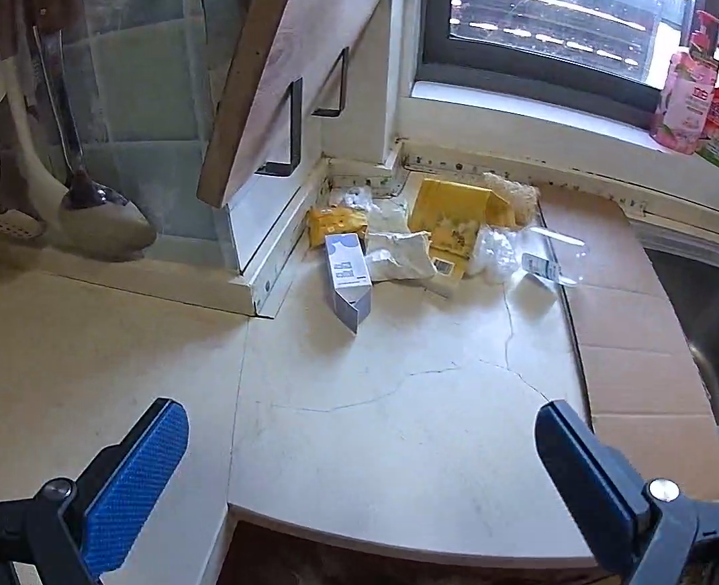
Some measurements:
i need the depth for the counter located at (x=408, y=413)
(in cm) 33.9 centimeters
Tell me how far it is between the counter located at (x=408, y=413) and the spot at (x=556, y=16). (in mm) 774 millimeters
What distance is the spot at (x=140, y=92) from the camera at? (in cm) 29.9 centimeters
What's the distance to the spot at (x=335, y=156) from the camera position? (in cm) 62.5 centimeters
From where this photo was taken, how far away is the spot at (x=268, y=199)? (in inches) 18.0 inches
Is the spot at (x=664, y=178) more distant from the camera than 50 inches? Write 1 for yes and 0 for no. 0
